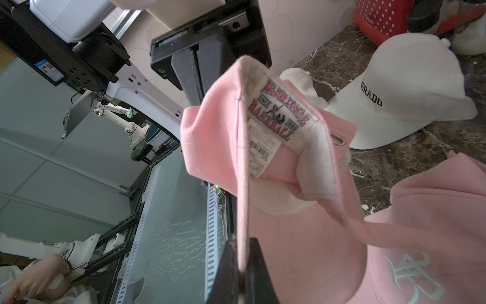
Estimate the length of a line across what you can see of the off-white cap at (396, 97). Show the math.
Physical size ~ 15.2 cm
Opposite edges: (380, 45), (408, 135)
Apparent size = sqrt((408 - 380)**2 + (135 - 45)**2) = 94 px
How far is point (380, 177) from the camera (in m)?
0.284
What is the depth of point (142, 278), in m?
0.504
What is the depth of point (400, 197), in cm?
20.7
